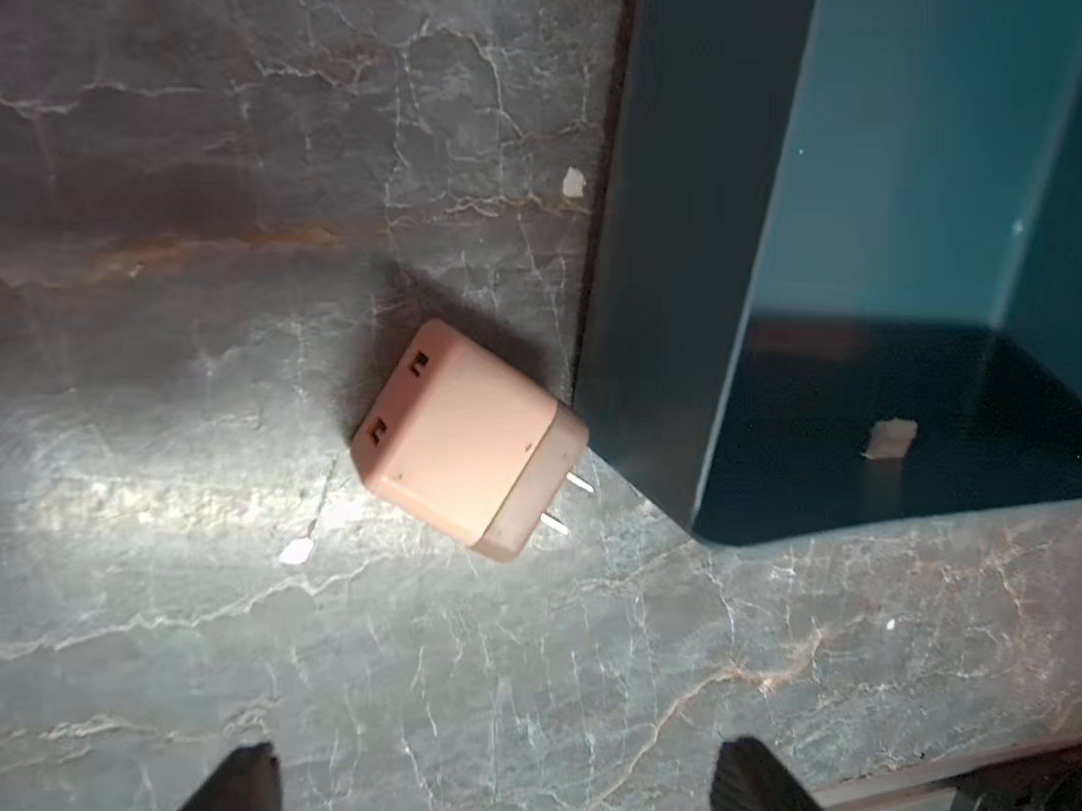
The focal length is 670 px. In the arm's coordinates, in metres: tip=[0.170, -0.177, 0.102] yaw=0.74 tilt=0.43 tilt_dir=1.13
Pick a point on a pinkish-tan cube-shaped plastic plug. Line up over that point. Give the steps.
Pinkish-tan cube-shaped plastic plug: pixel (467, 444)
Going straight down, the gripper lands at: (357, 495)
Offset right in the image ≈ 0.022 m
Offset up in the image ≈ 0.019 m
Image right, in the arm's axes = (cos(yaw), sin(yaw)) = (cos(0.74), sin(0.74)) = (0.738, 0.674)
Image up, in the arm's axes = (-sin(yaw), cos(yaw)) = (-0.674, 0.738)
Move = offset right · image right + offset up · image up = 0.022 · (0.738, 0.674) + 0.019 · (-0.674, 0.738) = (0.003, 0.029) m
Target = tip + move = (0.170, -0.177) + (0.003, 0.029) = (0.173, -0.148) m
Length of the move = √(0.003² + 0.029²) = 0.029 m
Lined up before the move (within 0.02 m)? 0.029 ≥ 0.02, so no
